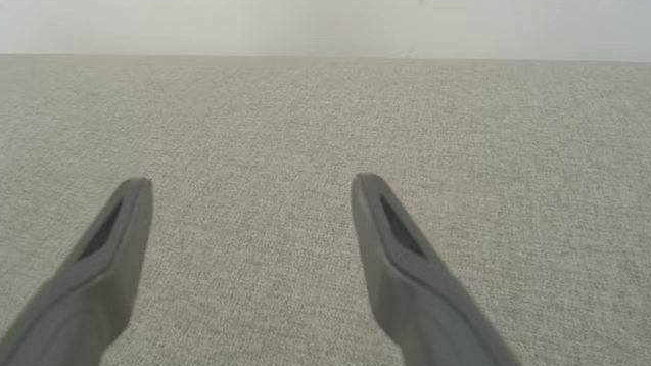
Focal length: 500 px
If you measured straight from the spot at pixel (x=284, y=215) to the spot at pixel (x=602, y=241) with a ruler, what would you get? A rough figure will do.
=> Around 12 centimeters, point to point.
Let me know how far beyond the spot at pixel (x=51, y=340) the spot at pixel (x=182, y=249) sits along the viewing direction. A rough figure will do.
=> The gap is 14 centimeters.
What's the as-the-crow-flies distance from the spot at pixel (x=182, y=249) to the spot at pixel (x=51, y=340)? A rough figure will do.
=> They're about 14 centimeters apart.
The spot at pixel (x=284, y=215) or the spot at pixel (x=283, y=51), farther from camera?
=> The spot at pixel (x=283, y=51), it's more distant.
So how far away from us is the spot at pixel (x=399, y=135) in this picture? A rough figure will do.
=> About 27 centimeters from the camera.
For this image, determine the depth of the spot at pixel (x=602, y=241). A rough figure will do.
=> The depth is 19 centimeters.
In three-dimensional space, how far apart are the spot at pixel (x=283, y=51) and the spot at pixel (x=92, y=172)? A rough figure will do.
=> approx 35 centimeters
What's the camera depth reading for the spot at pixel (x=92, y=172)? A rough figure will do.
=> Approximately 26 centimeters.
